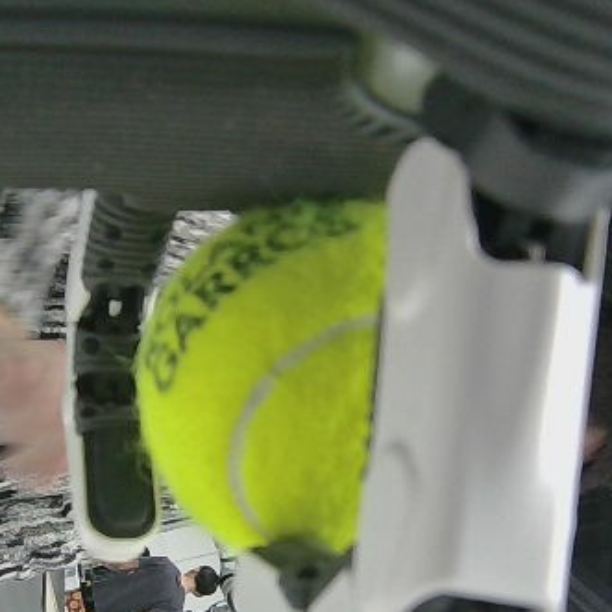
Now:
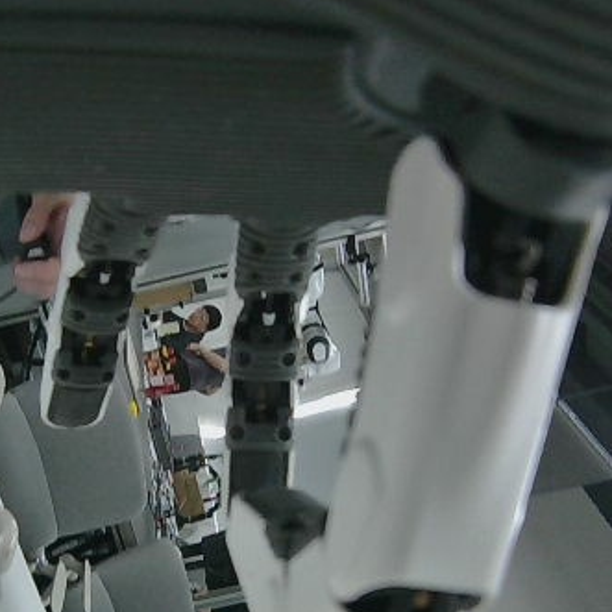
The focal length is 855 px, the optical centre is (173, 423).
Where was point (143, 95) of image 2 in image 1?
on the gripper
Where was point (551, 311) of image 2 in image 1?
on the gripper
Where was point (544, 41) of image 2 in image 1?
on the gripper
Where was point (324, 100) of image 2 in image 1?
on the gripper
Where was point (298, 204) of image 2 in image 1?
on the gripper
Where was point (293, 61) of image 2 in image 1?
on the gripper
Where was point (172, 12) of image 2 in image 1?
on the gripper
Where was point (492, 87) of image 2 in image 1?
on the gripper
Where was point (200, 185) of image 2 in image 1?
on the gripper
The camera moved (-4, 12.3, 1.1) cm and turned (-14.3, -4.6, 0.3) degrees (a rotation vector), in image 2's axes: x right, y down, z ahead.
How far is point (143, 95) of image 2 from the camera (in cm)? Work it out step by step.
In image 1: it moves with the camera, so can't triangulate
Depth by eye ≈ 8.4 cm
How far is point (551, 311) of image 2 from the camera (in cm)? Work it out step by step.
In image 1: it moves with the camera, so can't triangulate
Depth by eye ≈ 7.4 cm
